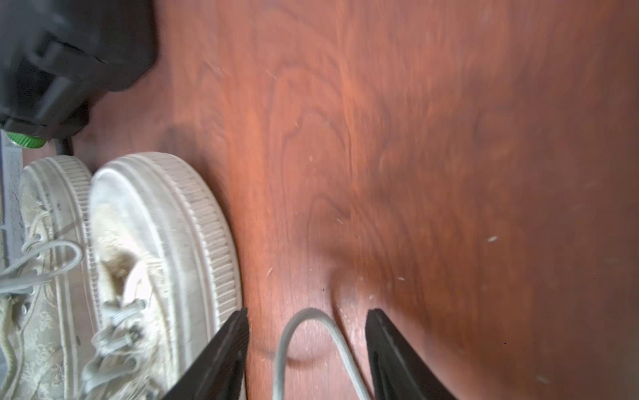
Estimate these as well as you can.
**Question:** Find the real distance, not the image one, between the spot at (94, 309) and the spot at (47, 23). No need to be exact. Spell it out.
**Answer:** two hundred twenty-nine millimetres

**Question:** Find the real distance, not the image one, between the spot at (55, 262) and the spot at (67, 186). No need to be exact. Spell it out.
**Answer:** sixty-nine millimetres

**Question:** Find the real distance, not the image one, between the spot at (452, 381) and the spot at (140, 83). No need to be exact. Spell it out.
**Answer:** two hundred eighty-one millimetres

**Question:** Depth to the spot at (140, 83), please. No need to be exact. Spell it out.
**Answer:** one hundred ninety-five millimetres

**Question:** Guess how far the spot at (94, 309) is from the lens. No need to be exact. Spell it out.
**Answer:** two hundred twenty-four millimetres

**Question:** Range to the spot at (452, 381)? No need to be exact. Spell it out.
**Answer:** ninety-two millimetres

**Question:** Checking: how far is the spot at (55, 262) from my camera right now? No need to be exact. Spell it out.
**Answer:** two hundred eleven millimetres

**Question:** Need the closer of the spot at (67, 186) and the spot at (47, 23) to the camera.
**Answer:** the spot at (47, 23)

